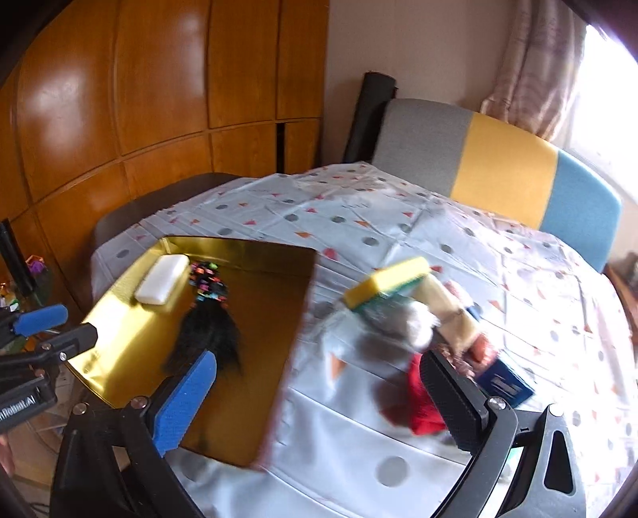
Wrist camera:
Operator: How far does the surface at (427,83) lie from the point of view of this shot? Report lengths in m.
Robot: About 0.806 meters.
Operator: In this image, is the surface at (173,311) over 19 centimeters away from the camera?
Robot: yes
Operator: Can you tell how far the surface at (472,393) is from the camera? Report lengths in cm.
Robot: The surface at (472,393) sits about 6.8 centimeters away.
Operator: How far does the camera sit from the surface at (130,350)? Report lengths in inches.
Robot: Roughly 9.4 inches from the viewpoint.
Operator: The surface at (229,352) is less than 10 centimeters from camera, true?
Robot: no
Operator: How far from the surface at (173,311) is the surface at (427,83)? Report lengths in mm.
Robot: They're about 1323 millimeters apart.
